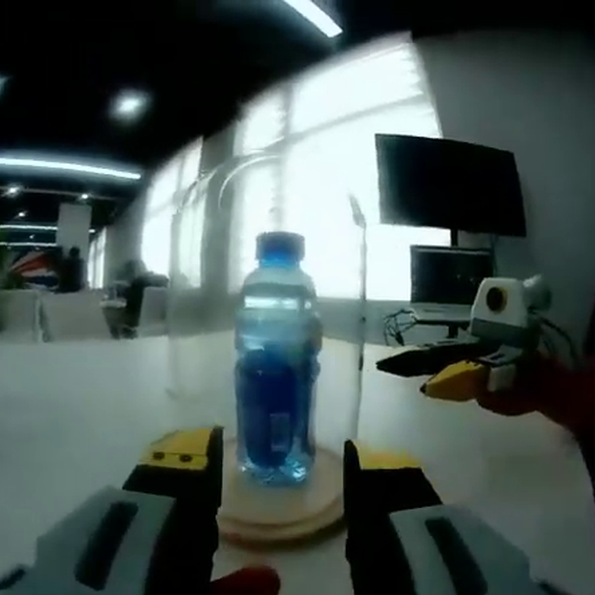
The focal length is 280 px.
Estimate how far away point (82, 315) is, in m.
1.095
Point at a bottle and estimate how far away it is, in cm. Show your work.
Position in the image: (279, 331)
Endpoints: (238, 357), (317, 360)
Size in the image = sqrt((317 - 238)**2 + (360 - 357)**2) = 79 px
Physical size ~ 6.0 cm
Distance from the camera = focal length * physical size / size in the image = 280 * 6.0 / 79 = 21.3 cm
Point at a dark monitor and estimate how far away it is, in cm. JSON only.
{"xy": [437, 181], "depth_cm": 91.7}
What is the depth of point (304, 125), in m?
1.800
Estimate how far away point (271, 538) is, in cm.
15.8
